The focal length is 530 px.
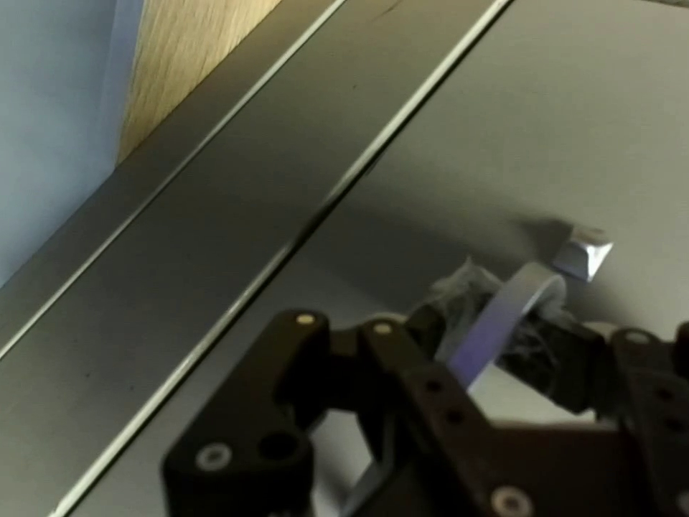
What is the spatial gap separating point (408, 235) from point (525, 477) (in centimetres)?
13.6

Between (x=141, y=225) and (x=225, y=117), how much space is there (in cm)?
7.0

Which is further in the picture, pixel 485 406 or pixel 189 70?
pixel 189 70

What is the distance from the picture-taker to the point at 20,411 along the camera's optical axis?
0.225 meters

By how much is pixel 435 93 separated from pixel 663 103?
0.090m

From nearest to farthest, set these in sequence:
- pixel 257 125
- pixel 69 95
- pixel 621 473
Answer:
pixel 621 473 → pixel 257 125 → pixel 69 95

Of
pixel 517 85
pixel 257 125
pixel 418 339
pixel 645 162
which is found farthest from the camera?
pixel 257 125

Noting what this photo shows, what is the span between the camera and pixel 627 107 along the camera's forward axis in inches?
7.73

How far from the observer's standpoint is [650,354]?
0.111m

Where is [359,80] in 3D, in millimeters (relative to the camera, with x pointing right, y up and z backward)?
(7, 85, -252)

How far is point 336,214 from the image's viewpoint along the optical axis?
219 millimetres

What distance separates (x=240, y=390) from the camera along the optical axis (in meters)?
0.103

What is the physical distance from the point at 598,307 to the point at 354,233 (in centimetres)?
9.4

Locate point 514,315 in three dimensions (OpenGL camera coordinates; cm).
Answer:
(4.3, -1.4, -13.2)

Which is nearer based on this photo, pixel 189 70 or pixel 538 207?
pixel 538 207

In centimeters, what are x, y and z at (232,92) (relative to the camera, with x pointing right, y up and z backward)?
(-5.9, 8.8, -28.2)

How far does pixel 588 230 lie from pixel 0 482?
0.239 meters

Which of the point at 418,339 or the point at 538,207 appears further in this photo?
the point at 538,207

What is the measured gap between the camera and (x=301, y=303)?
20.5 cm

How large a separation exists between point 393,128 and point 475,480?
18.2cm

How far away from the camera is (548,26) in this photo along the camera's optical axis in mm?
230

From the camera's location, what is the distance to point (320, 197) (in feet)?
0.738

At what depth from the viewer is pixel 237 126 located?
0.268 meters
